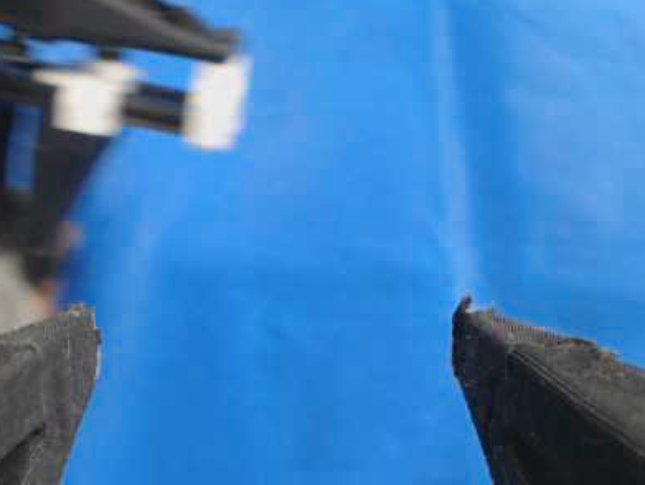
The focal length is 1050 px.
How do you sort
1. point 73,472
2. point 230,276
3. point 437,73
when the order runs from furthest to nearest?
1. point 437,73
2. point 230,276
3. point 73,472

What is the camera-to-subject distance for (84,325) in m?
0.157

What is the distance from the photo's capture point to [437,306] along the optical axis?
1.384ft

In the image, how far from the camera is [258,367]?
0.403 metres

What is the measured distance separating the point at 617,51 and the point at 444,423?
21.6 centimetres

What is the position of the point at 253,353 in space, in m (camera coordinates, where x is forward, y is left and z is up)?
(0.407, 0.027, -0.043)

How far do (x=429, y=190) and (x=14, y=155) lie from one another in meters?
0.187

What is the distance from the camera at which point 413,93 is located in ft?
1.600

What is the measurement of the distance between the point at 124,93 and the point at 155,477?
14.4cm

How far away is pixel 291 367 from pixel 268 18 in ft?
0.624

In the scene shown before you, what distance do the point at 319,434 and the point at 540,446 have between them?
0.872 ft

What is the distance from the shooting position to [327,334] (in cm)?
41.3

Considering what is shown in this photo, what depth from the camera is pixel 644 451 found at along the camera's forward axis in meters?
0.100

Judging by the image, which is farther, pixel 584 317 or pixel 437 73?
pixel 437 73

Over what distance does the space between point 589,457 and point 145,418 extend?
0.297 meters

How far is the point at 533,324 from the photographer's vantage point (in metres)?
0.418

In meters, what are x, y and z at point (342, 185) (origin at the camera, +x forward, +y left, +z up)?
(0.455, -0.008, 0.024)

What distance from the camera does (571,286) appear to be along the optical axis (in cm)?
42.9

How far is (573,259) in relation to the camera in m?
0.437

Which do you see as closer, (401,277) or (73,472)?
(73,472)

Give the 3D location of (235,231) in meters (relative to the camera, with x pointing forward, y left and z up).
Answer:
(0.439, 0.037, 0.005)

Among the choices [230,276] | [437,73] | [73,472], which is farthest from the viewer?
[437,73]
